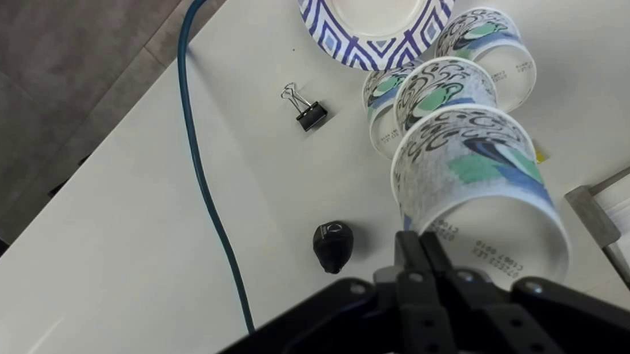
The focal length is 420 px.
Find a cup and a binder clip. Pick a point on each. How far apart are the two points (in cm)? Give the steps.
Cup: pixel (470, 193), depth ≈ 16.8 cm
Binder clip: pixel (313, 113), depth ≈ 49.0 cm
Gap in the image plane ≈ 13.6 cm
Depth gap = 49.0 - 16.8 = 32.2 cm
Total distance = sqrt(gap in the image plane^2 + depth gap^2) = sqrt(13.6^2 + 32.2^2) = 35.0 cm
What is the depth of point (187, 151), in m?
0.55
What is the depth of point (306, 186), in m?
0.56
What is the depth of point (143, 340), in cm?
76.7
